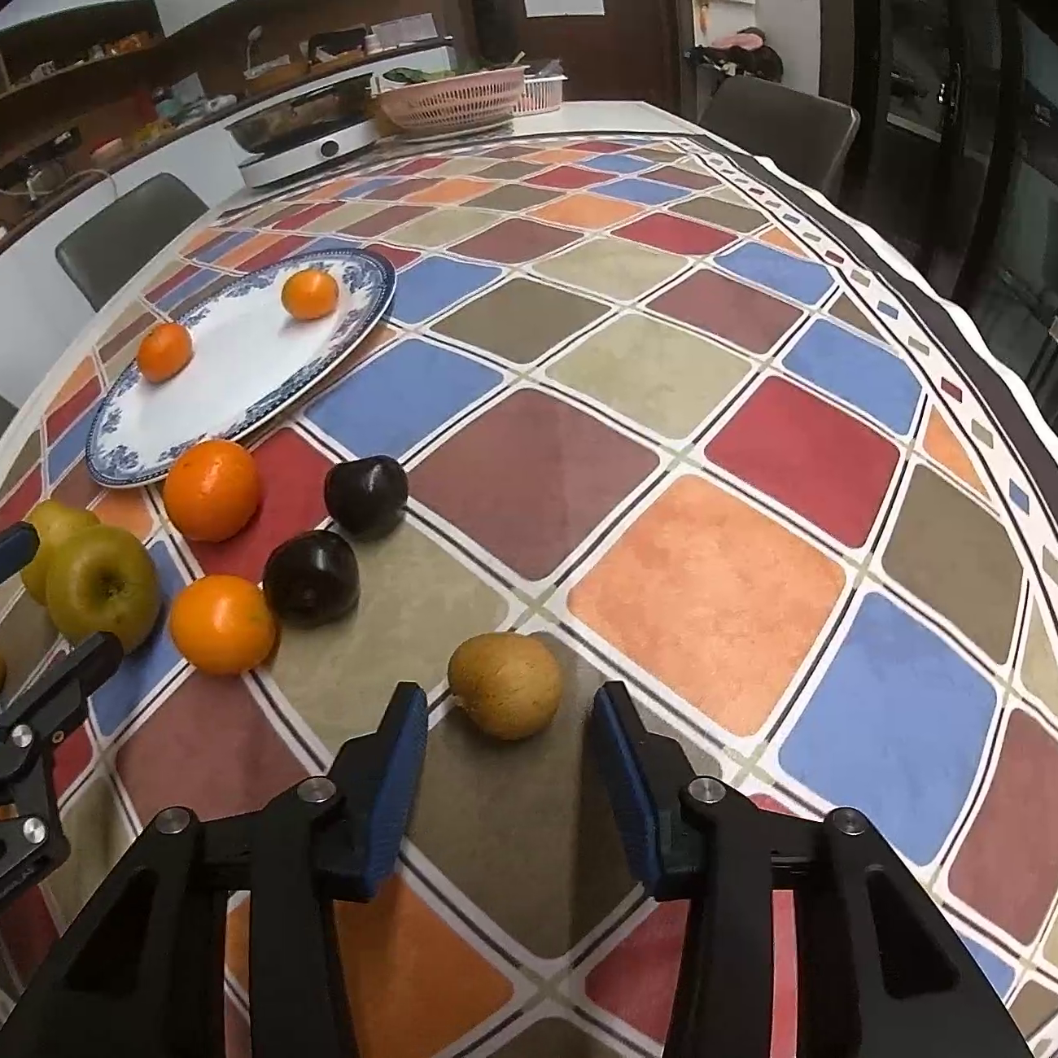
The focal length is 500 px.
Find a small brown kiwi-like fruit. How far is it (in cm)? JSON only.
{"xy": [504, 677], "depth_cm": 11.0}
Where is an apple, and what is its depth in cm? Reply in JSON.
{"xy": [102, 582], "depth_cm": 13.0}
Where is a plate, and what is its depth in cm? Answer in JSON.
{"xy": [260, 358], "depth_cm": 24.1}
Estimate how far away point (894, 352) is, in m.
0.190
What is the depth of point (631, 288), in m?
0.230
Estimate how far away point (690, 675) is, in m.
0.127
